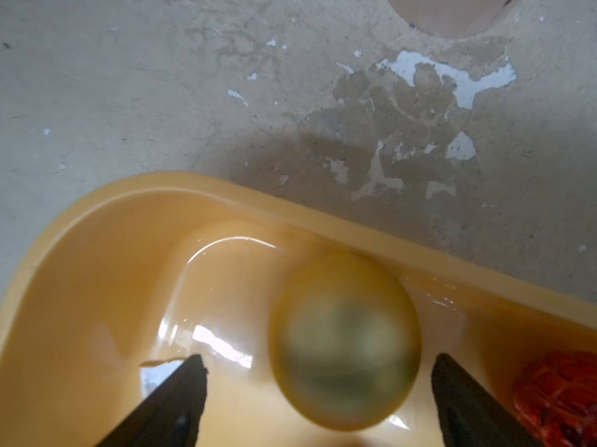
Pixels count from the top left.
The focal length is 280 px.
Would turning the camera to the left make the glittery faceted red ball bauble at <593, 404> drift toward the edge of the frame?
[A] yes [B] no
A

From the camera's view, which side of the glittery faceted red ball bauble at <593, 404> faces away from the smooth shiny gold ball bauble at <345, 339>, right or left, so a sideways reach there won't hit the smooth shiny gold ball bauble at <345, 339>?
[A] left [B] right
B

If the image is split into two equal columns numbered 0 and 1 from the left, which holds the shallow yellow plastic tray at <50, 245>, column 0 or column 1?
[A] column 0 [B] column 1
A

